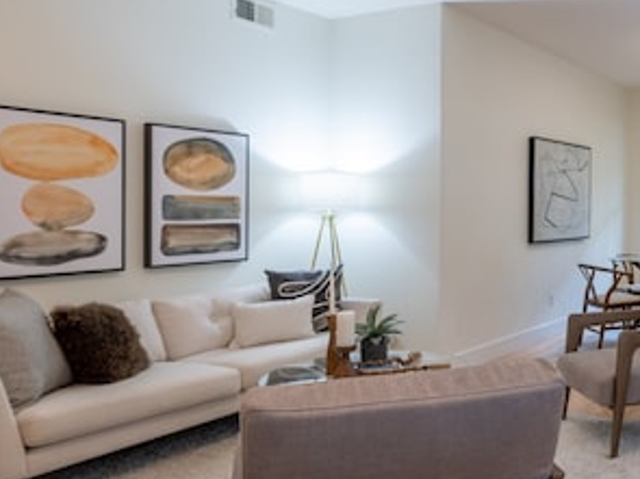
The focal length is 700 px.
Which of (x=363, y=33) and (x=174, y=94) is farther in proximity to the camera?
(x=363, y=33)

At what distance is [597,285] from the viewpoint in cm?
757

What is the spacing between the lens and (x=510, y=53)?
19.7ft

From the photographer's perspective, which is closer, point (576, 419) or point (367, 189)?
point (576, 419)

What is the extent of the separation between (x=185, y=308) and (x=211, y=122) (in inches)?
52.6

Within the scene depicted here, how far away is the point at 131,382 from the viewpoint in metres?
3.66

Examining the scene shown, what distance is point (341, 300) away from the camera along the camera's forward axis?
5359 mm

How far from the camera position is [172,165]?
4694 mm

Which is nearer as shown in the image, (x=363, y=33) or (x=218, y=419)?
(x=218, y=419)

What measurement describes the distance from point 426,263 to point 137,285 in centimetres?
201

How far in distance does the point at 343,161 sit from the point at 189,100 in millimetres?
1435

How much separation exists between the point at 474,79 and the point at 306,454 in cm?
463

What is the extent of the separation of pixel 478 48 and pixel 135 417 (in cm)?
380

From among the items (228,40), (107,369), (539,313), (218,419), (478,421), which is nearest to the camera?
(478,421)

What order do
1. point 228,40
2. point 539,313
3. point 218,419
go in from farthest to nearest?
1. point 539,313
2. point 228,40
3. point 218,419

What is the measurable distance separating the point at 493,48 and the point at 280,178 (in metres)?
2.10

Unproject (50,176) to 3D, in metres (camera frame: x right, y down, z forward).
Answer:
(-1.40, -0.34, 4.11)

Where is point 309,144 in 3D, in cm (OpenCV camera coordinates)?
(-6, -76, 567)

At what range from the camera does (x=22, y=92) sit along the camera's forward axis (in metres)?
4.05

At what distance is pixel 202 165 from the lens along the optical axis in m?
4.86

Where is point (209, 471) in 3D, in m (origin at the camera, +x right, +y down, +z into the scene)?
(-0.51, 1.12, 3.59)

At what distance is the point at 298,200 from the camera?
557 centimetres

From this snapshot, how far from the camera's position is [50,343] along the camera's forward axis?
361 centimetres
